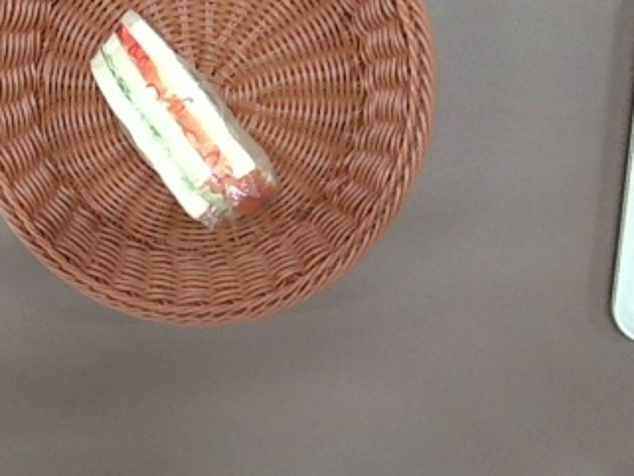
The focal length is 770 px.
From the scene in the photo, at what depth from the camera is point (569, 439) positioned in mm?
639

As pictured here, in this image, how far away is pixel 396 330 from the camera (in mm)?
596

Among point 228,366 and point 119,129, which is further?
point 228,366

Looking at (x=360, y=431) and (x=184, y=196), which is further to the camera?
(x=360, y=431)

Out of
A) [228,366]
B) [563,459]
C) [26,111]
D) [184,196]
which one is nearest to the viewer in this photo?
[184,196]

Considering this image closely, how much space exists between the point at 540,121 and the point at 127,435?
385mm

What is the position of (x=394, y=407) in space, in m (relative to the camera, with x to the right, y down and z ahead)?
(0.060, 0.135, 0.613)

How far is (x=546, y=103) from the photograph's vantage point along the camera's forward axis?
56.9 cm

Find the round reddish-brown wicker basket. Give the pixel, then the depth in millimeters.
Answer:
[46, 188], 511 millimeters

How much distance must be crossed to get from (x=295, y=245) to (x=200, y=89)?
0.453 ft

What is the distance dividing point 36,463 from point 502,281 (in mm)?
394

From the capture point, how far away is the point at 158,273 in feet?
1.743

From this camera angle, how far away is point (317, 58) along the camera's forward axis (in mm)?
527

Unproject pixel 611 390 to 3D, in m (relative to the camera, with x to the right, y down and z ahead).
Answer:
(0.229, 0.121, 0.632)

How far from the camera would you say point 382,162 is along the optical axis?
1.701ft

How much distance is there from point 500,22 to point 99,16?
0.871 feet

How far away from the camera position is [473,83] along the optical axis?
1.831ft

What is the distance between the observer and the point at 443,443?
0.626 meters

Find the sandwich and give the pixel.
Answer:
(182, 123)
